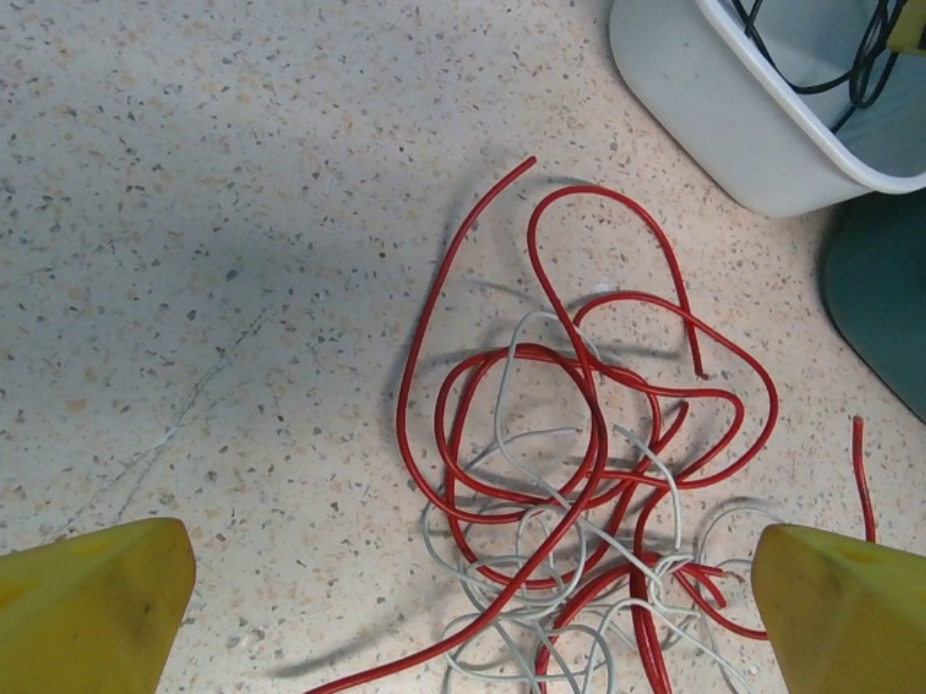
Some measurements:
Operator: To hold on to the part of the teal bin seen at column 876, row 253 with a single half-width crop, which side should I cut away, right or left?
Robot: Left
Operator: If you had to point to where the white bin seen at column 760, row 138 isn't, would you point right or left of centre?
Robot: Left
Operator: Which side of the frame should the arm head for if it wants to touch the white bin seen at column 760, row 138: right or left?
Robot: Right
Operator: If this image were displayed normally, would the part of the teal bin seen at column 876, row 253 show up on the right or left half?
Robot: Right
